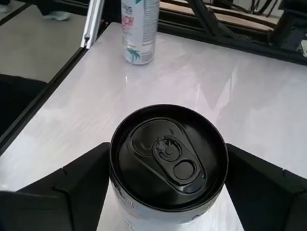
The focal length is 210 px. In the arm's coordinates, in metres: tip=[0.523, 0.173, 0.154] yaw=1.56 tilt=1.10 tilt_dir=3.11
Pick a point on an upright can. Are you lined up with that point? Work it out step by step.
Upright can: at (167, 157)
Going straight down, the gripper lands at: (166, 151)
Error right in the picture ~ -0.001 m
Error up in the picture ~ -0.009 m
Picture right, in the arm's axes = (cos(yaw), sin(yaw)) = (cos(1.56), sin(1.56)) = (0.011, 1.000)
Picture up, in the arm's axes = (-sin(yaw), cos(yaw)) = (-1.000, 0.011)
Move = error right * picture right + error up * picture up = -0.001 * (0.011, 1.000) + (-0.009) * (-1.000, 0.011) = (0.009, -0.001) m
Target = tip + move = (0.523, 0.173) + (0.009, -0.001) = (0.532, 0.172) m
Distance to move = sqrt(0.009**2 + (-0.001)**2) = 0.009 m
Lined up (within 0.02 m)? 0.009 < 0.02, so yes
